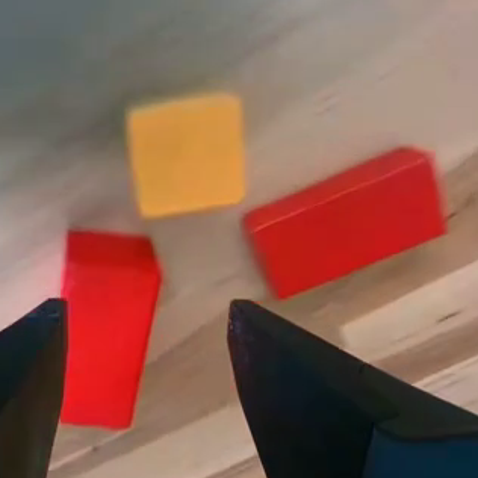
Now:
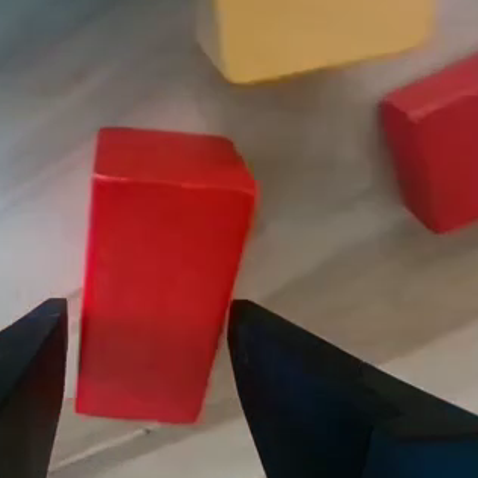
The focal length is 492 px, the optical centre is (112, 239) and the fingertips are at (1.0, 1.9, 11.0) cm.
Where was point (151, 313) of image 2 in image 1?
[102, 349]
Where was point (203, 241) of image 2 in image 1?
[131, 304]
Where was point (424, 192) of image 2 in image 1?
[269, 274]
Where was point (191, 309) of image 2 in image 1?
[123, 350]
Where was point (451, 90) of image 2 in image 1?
[279, 213]
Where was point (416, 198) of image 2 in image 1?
[266, 278]
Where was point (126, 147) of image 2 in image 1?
[84, 241]
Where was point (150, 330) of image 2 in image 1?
[101, 360]
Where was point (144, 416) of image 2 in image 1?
[97, 423]
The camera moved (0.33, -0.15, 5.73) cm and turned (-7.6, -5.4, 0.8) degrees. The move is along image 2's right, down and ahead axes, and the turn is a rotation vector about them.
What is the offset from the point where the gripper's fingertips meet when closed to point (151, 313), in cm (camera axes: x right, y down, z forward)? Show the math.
In image 1: (102, 349)
Lens distortion: small
Corrected for the turn = (102, 349) rotated by (7.6, 5.4, -0.8) degrees = (149, 282)
Parallax in y = 282 − 313 = -31 px
Pixels from centre = 282 − 239 = 43 px
Depth = (focal length × move down − pixels from centre × move ahead) ÷ parallax = (492 × (-0.15) − 43 × 5.73) ÷ (-31) = (-73.8 − 246.39) ÷ (-31) = -320.19 ÷ (-31) = 10.3 cm
Right of the camera = (x − centre x) × depth ÷ focal length = (151 − 112) × 10.3 ÷ 492 = 0.8 cm
Down from the camera = (y − centre y) × depth ÷ focal length = (313 − 239) × 10.3 ÷ 492 = 1.5 cm
Offset = (right, down, depth) − fingertips = (0.8, 1.5, 10.3) − (1.0, 1.9, 11.0) = (-0.2, -0.4, -0.7) cm
Between the fingers? yes
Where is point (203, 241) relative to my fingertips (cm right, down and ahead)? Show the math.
In image 1: (131, 304)
Lens distortion: small
Corrected for the turn = (131, 304) rotated by (7.6, 5.4, -0.8) degrees = (178, 238)
Parallax in x = 178 − 203 = -25 px
Pixels from centre = 178 − 112 = 66 px
Depth = (focal length × move right − pixels from centre × move ahead) ÷ parallax = (492 × 0.33 − 66 × 5.73) ÷ (-25) = (162.36 − 378.18) ÷ (-25) = -215.82 ÷ (-25) = 8.6 cm
Right of the camera = (x − centre x) × depth ÷ focal length = (203 − 112) × 8.6 ÷ 492 = 1.6 cm
Down from the camera = (y − centre y) × depth ÷ focal length = (241 − 239) × 8.6 ÷ 492 = 0.0 cm
Offset = (right, down, depth) − fingertips = (1.6, 0.0, 8.6) − (1.0, 1.9, 11.0) = (0.6, -1.9, -2.4) cm
Between the fingers? no
